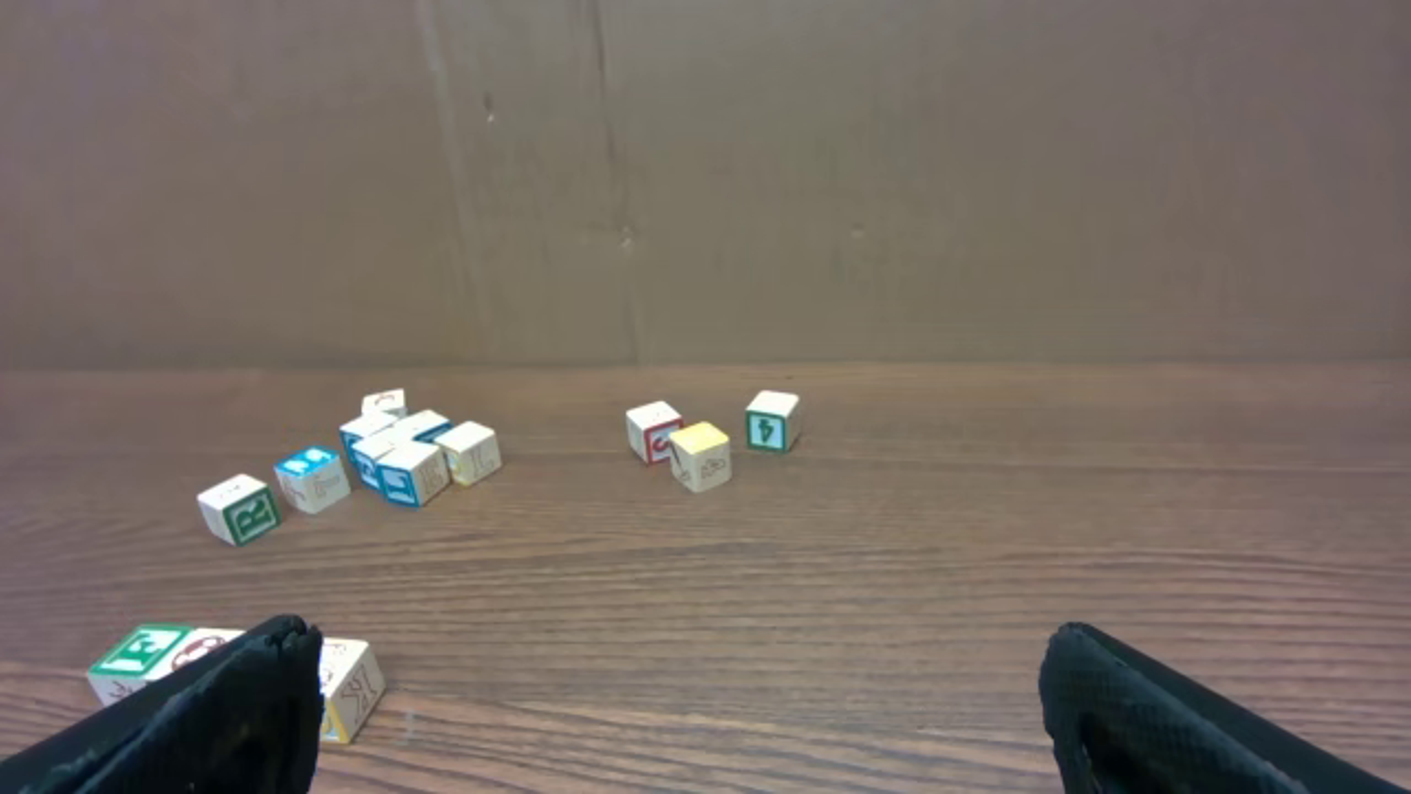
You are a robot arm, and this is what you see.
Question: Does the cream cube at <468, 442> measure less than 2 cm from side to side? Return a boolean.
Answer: False

